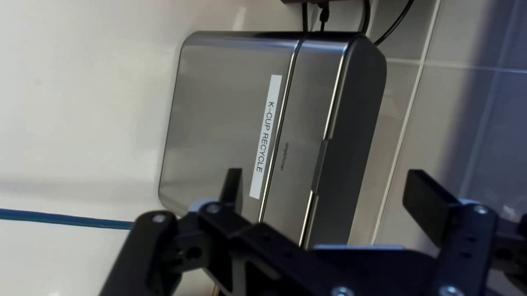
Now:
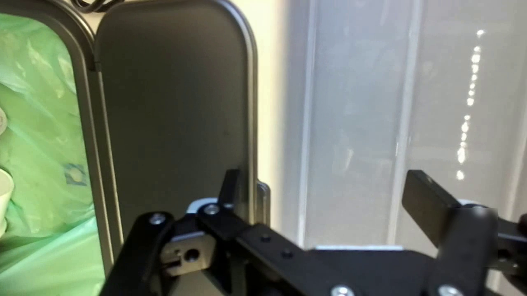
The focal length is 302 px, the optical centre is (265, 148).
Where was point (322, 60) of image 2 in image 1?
[496, 122]
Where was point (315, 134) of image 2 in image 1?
[477, 176]
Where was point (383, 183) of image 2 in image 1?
out of view
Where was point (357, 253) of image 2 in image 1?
on the gripper
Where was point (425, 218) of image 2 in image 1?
on the gripper
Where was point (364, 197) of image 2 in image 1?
hidden
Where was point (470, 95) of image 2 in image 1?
out of view
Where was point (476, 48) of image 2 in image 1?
out of view
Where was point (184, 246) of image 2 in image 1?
on the gripper
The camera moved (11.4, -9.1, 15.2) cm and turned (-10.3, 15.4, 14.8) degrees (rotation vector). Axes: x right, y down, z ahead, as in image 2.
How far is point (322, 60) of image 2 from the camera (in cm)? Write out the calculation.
In image 1: (496, 122)
Lens distortion: small
Without the rotation = (496, 122) rotated by (10.3, -15.4, -14.8) degrees = (376, 31)
Parallax in x = 376 - 322 = 54 px
Pixels from centre = 376 - 265 = 111 px
Depth = (focal length × move right - pixels from centre × move ahead) / parallax = (302 × 11.4 - 111 × 15.2) / 54 = (3442.8 - 1687.2) / 54 = 1755.6 / 54 = 32.5 cm
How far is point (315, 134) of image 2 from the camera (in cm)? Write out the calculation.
In image 1: (477, 176)
Lens distortion: small
Without the rotation = (477, 176) rotated by (10.3, -15.4, -14.8) degrees = (369, 83)
Parallax in x = 369 - 315 = 54 px
Pixels from centre = 369 - 265 = 104 px
Depth = (focal length × move right - pixels from centre × move ahead) / parallax = (302 × 11.4 - 104 × 15.2) / 54 = (3442.8 - 1580.8) / 54 = 1862 / 54 = 34.5 cm
